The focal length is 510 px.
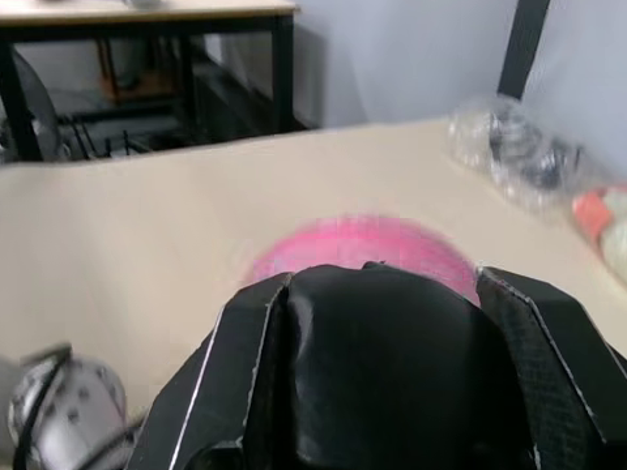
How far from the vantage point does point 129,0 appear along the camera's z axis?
1279mm

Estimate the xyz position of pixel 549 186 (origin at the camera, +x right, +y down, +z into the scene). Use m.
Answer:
(0.308, -0.064, 0.655)

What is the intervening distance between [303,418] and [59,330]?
0.458 m

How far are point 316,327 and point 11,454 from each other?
283 mm

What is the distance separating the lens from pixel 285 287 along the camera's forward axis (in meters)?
0.083

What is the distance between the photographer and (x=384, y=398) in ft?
0.219

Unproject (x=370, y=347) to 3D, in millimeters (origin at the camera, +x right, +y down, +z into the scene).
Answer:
(8, 16, 71)

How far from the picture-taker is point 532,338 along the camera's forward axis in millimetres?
69

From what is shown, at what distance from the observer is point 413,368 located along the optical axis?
0.230ft

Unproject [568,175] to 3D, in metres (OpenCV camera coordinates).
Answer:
(0.337, -0.078, 0.660)

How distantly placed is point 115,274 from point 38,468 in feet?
0.933

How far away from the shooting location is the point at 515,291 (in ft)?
0.248

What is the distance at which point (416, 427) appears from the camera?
65 mm

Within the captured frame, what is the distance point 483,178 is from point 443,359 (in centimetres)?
70.9

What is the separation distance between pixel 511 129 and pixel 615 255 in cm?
25.8

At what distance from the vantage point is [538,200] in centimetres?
65.0

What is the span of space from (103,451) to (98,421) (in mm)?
19

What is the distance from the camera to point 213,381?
2.45 inches
